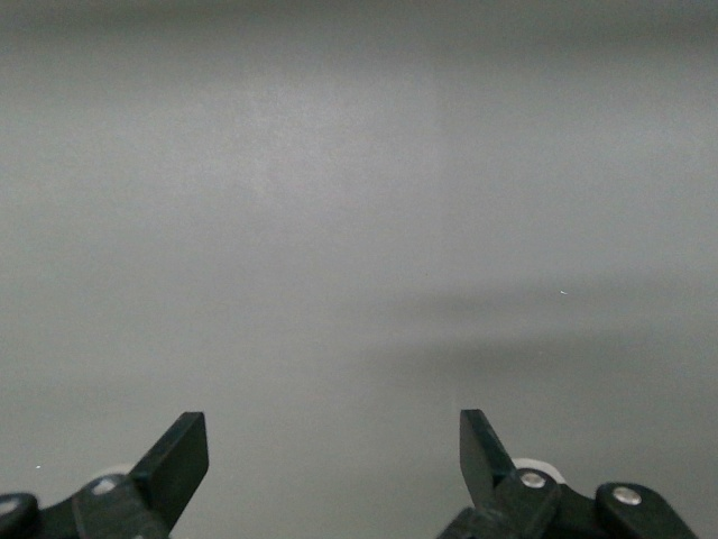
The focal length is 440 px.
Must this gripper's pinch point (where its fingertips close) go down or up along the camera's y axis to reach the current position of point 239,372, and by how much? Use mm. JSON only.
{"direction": "down", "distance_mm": 62}

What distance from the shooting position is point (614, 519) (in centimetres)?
9.1

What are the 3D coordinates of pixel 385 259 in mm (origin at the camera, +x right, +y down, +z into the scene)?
(27, -17, 518)

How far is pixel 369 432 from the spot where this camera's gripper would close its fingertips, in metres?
0.416

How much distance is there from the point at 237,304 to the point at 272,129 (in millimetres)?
213

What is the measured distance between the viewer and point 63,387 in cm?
56.6

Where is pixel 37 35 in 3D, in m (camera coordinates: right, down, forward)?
(-0.371, -0.272, 0.493)

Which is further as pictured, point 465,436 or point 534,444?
point 534,444

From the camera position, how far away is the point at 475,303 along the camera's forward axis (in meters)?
0.521

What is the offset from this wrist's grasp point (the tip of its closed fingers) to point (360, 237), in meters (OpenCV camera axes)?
(0.008, -0.106, 0.350)

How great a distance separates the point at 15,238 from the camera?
21.06 inches

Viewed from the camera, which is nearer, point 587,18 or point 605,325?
point 587,18

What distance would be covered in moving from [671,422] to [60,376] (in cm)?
78.1

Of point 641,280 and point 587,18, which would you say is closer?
point 587,18

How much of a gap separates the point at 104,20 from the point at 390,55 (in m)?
0.326

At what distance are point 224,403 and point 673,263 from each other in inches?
22.50

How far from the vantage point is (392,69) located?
18.95 inches

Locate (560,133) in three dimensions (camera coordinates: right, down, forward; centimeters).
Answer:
(22.2, -15.8, 48.4)

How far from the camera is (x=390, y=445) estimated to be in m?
0.557

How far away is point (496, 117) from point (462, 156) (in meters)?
0.056

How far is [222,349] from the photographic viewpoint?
0.546 metres

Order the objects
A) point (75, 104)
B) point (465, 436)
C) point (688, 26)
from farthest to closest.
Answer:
point (75, 104) > point (688, 26) > point (465, 436)

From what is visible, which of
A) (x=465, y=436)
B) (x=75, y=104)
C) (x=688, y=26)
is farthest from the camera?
(x=75, y=104)

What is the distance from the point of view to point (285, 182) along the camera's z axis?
0.508 meters

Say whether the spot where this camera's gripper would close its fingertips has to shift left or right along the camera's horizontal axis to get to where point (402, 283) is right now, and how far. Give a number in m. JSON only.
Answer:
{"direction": "right", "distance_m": 0.058}

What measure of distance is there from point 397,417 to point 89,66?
555mm

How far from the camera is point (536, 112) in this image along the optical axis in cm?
48.2
